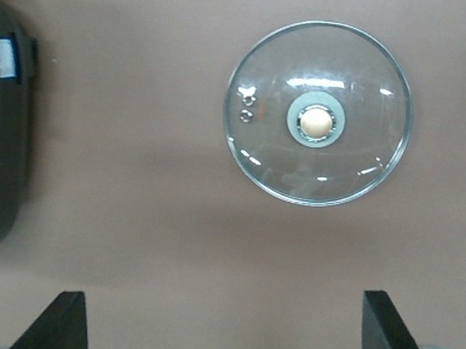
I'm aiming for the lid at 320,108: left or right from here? Right
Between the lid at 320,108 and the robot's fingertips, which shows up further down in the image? The robot's fingertips
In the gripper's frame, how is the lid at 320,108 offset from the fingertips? Right: 8.9 centimetres, up: 4.6 centimetres, forward: 41.8 centimetres
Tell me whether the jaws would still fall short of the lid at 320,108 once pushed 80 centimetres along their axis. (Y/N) N
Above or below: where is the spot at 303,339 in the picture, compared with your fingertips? Below
